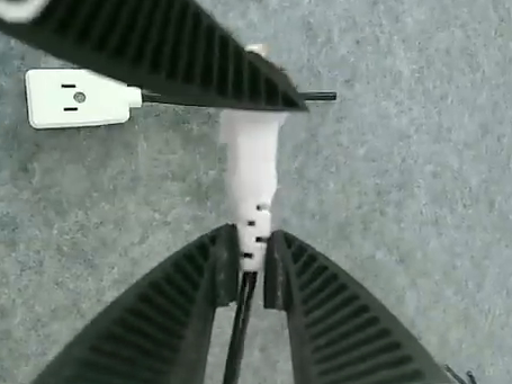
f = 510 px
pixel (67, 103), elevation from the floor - 1.9 cm
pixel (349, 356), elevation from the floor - 23.4 cm
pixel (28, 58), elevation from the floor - 0.0 cm
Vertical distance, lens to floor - 30.7 cm
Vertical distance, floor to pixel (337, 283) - 21.6 cm
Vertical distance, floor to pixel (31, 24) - 22.3 cm
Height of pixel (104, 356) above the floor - 21.8 cm
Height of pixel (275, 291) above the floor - 19.9 cm
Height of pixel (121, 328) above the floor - 21.3 cm
